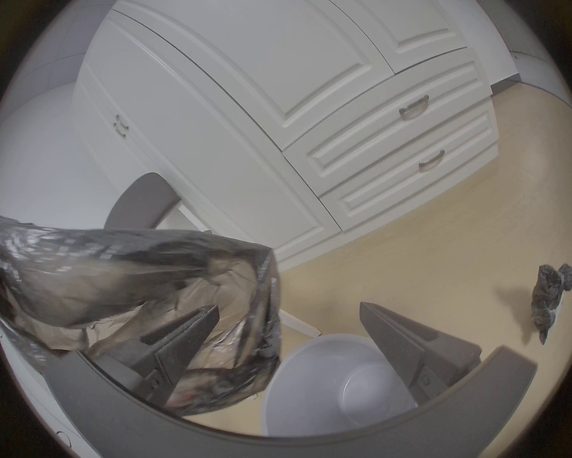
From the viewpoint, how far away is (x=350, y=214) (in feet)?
1.742

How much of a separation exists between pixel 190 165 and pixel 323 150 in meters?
0.460

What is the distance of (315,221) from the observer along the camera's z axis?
0.569 meters

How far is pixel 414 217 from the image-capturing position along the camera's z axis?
1.528 feet

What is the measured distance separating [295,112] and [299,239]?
45.4cm

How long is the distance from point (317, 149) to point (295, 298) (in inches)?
21.92

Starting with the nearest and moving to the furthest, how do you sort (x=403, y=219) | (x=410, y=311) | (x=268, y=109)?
(x=410, y=311), (x=268, y=109), (x=403, y=219)

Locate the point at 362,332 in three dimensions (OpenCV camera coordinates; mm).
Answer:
(212, 283, 352)

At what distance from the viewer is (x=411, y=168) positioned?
0.388 metres

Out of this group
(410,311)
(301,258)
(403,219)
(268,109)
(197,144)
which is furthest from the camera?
(301,258)

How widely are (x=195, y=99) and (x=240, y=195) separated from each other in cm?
35.2

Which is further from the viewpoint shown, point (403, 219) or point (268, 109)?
point (403, 219)

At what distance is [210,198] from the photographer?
1.835 ft

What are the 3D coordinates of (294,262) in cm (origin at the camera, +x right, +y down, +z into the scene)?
(4.2, 16.0, 74.2)

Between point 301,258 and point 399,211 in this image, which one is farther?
point 301,258

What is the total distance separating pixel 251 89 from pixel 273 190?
311 millimetres

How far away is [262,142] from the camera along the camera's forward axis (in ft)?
1.366

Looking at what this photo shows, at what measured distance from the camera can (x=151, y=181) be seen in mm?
463

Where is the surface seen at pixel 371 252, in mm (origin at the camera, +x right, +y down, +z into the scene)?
(310, 84, 516)

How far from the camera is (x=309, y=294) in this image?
0.583 m

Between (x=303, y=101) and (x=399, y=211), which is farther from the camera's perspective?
(x=399, y=211)

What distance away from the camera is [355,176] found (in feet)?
1.447

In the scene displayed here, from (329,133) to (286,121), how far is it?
12.2cm
